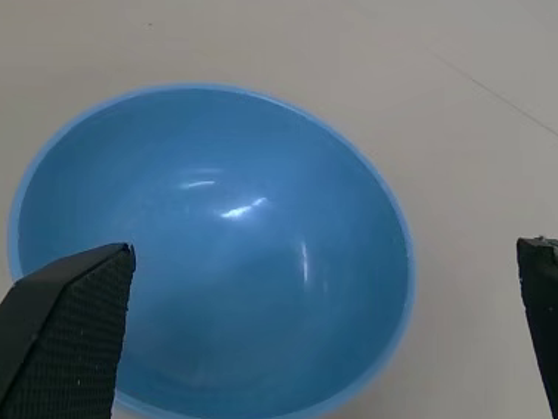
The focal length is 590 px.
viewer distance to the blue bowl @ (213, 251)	9.0 inches
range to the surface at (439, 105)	14.2 inches
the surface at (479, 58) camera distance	15.9 inches
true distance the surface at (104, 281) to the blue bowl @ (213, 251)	5.6 inches
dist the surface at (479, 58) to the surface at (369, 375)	11.9 inches
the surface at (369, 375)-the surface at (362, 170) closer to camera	The surface at (369, 375)
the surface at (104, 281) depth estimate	3.4 inches
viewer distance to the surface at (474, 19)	17.1 inches
